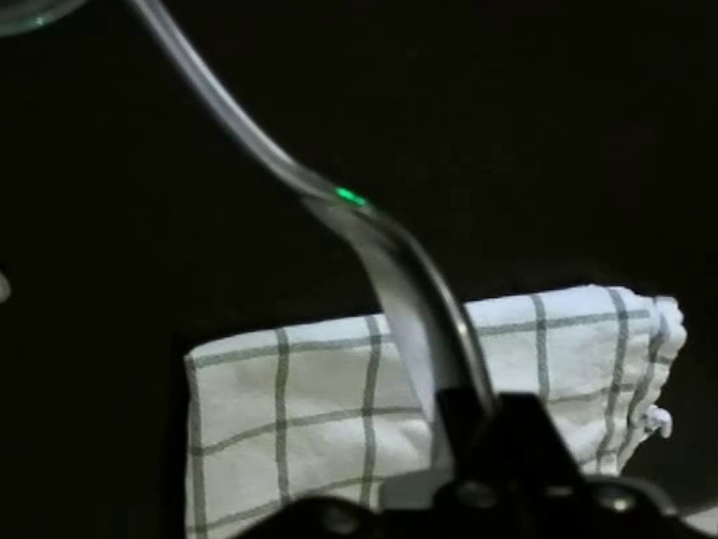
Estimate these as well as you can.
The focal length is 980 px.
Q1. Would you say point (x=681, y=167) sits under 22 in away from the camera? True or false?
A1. True.

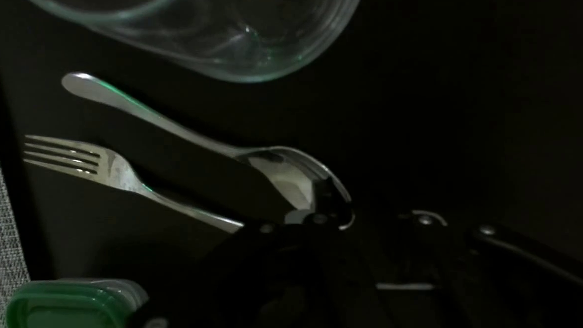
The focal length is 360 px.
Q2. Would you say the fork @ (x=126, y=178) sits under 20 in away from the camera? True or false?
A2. True.

